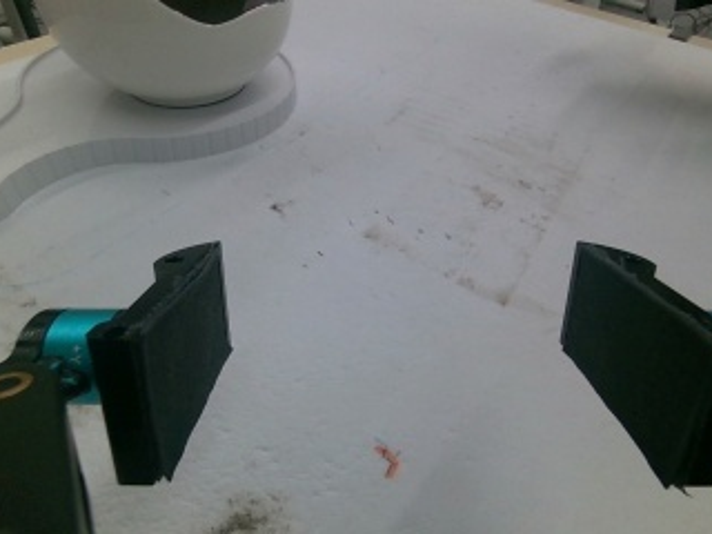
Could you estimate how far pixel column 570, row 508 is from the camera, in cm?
15.5 cm
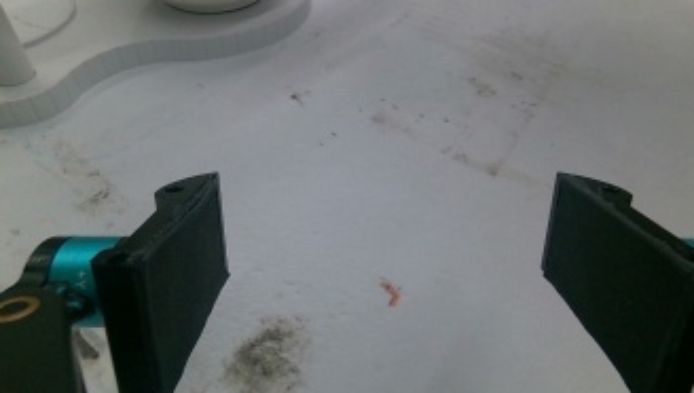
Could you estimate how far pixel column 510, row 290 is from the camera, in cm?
18.9 cm
